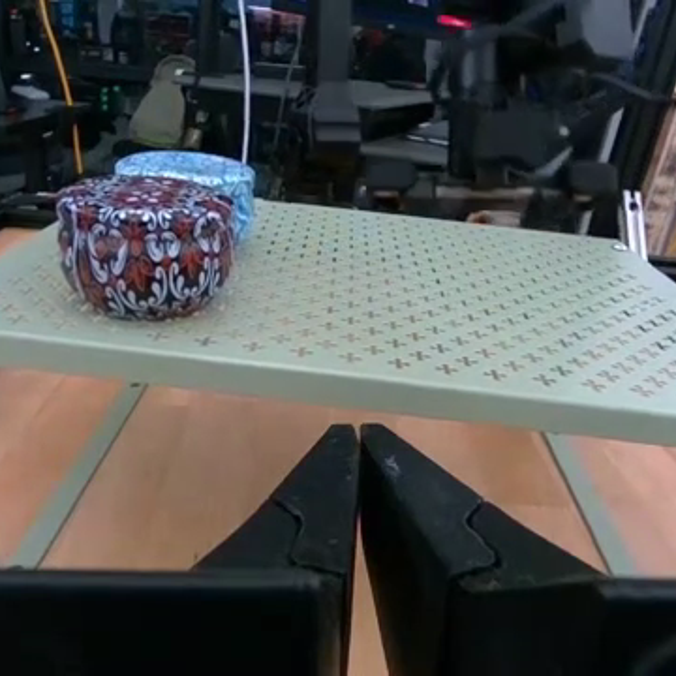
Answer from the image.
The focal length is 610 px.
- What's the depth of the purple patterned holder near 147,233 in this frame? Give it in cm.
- Around 18.2 cm.
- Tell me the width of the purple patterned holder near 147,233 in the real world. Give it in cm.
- Around 5.4 cm.
